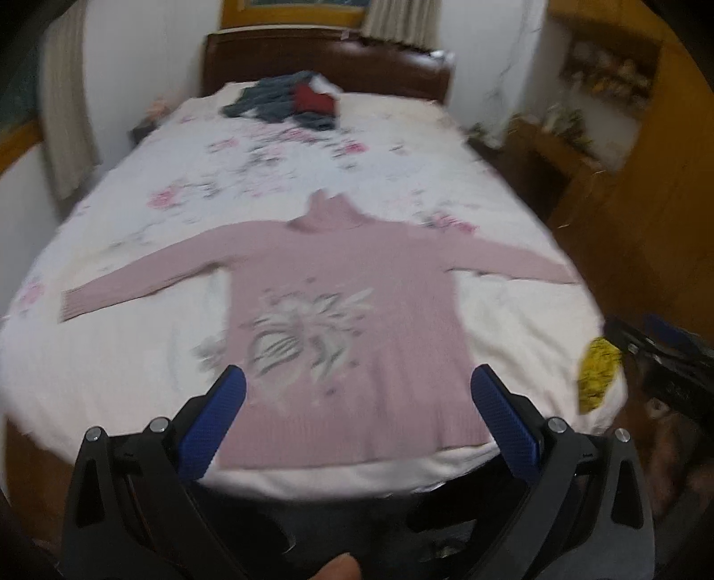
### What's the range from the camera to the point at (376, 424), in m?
approx. 0.366 m

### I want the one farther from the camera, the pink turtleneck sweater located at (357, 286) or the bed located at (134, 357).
the pink turtleneck sweater

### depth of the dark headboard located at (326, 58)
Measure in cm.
approx. 132.3 cm

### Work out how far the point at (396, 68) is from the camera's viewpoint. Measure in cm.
approx. 141.7 cm

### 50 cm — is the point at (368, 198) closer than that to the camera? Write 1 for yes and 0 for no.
0

